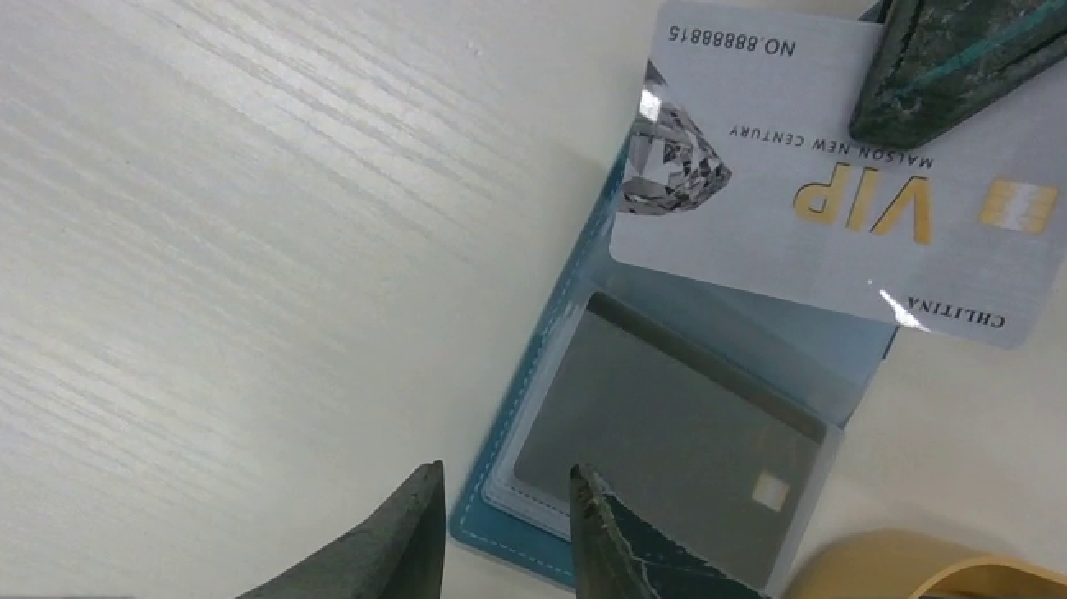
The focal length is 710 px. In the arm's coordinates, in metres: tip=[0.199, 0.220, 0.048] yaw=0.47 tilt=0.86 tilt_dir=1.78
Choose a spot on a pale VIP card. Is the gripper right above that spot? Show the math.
Pale VIP card: pixel (915, 238)
Where the gripper would land: (462, 449)
Gap right in the image ~ 0.074 m
Gap up in the image ~ 0.049 m
Image right, in the arm's axes = (cos(yaw), sin(yaw)) = (cos(0.47), sin(0.47)) = (0.892, 0.453)
Image up, in the arm's axes = (-sin(yaw), cos(yaw)) = (-0.453, 0.892)
Move = gap right * image right + gap up * image up = 0.074 * (0.892, 0.453) + 0.049 * (-0.453, 0.892) = (0.044, 0.077) m
Target = tip + move = (0.199, 0.220) + (0.044, 0.077) = (0.243, 0.297) m
Length of the move = sqrt(0.044**2 + 0.077**2) = 0.089 m
Lined up (within 0.02 m)? 0.089 >= 0.02, so no
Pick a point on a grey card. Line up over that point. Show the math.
Grey card: pixel (703, 447)
Where the gripper would land: (462, 449)
Gap right in the image ~ 0.066 m
Gap up in the image ~ 0.000 m
Image right, in the arm's axes = (cos(yaw), sin(yaw)) = (cos(0.47), sin(0.47)) = (0.892, 0.453)
Image up, in the arm's axes = (-sin(yaw), cos(yaw)) = (-0.453, 0.892)
Move = gap right * image right + gap up * image up = 0.066 * (0.892, 0.453) + 0.000 * (-0.453, 0.892) = (0.059, 0.030) m
Target = tip + move = (0.199, 0.220) + (0.059, 0.030) = (0.258, 0.250) m
Length of the move = sqrt(0.059**2 + 0.030**2) = 0.066 m
Already lined up (within 0.02 m)? 0.066 >= 0.02, so no
